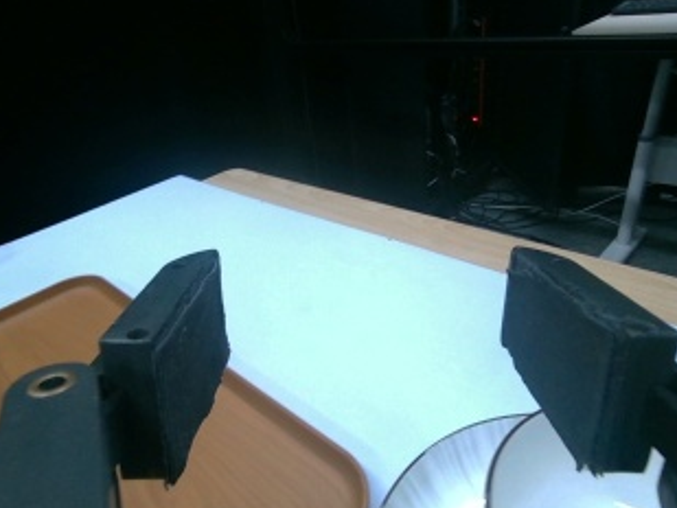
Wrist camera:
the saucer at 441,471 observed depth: 0.23 metres
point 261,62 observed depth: 1.49 metres
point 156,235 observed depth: 0.55 metres
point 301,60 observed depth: 1.49 metres
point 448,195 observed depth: 1.87 metres
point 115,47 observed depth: 1.07 metres
